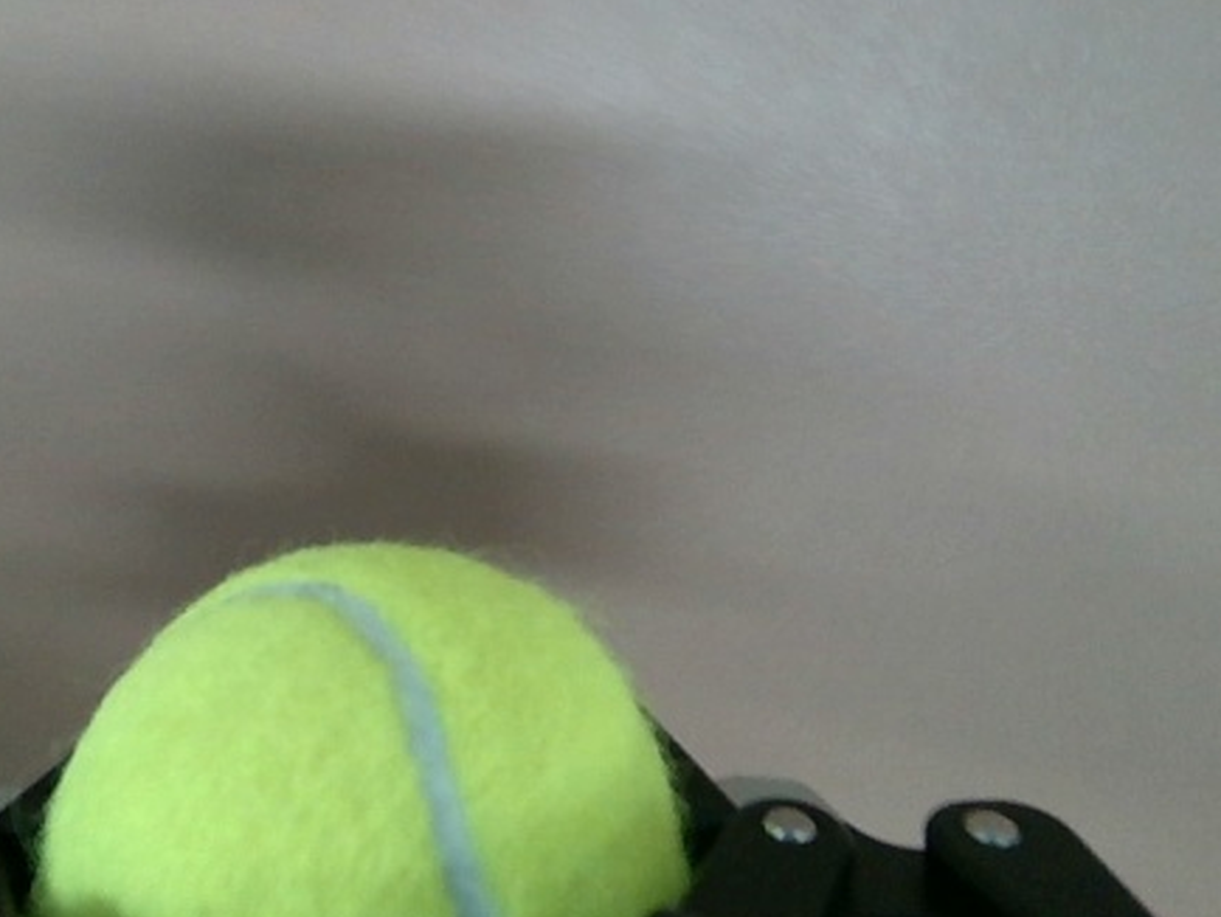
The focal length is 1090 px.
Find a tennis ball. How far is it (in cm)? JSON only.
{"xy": [378, 766], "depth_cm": 9.7}
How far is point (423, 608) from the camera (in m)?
0.11
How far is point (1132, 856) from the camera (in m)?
0.27
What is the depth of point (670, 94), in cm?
24.3
